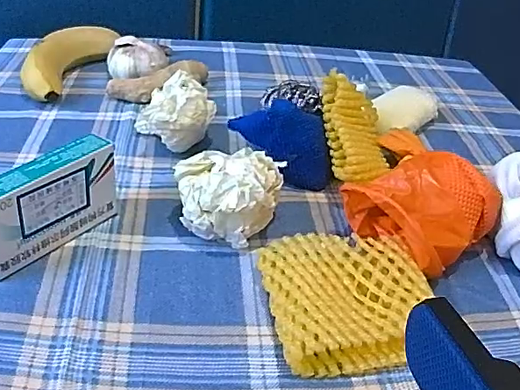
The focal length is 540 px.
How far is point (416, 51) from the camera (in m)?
0.858
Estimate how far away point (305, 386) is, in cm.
22.2
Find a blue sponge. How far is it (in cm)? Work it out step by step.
Location: (285, 133)
Opposite edges: (260, 108), (331, 176)
Size in pixels = sqrt((331 - 260)^2 + (176 - 108)^2) = 98 px
Physical size ≈ 6.6 cm
Distance from the camera = focal length * physical size / size in pixels = 540 * 6.6 / 98 = 36.4 cm
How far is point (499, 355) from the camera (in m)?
0.230
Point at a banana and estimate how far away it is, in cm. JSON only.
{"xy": [61, 49], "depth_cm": 49.4}
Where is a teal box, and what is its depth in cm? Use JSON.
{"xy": [32, 208], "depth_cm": 27.4}
